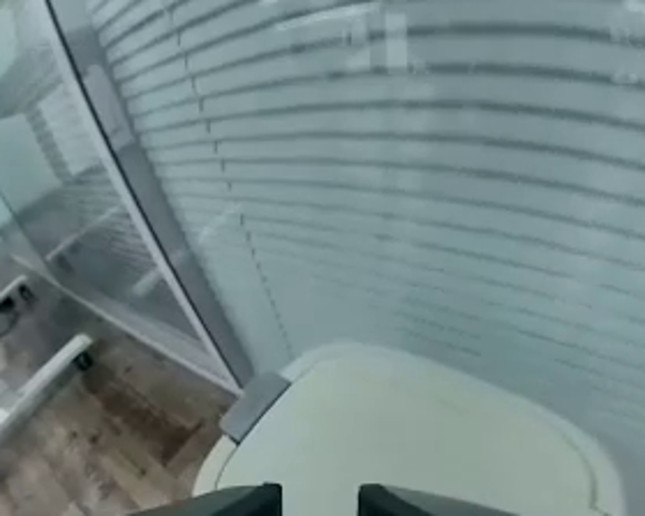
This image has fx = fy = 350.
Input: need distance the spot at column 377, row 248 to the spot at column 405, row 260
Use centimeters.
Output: 2.6cm.
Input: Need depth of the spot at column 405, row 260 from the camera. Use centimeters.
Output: 29.0cm.
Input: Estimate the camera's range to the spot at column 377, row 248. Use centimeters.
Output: 30.0cm.
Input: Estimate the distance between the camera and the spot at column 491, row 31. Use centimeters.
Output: 16.0cm.
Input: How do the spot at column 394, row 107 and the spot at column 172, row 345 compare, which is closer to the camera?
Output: The spot at column 394, row 107.
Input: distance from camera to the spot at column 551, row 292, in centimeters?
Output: 22.6cm.
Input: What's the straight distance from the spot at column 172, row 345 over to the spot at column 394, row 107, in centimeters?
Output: 79.9cm.
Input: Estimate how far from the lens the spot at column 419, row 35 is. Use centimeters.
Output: 18.4cm.
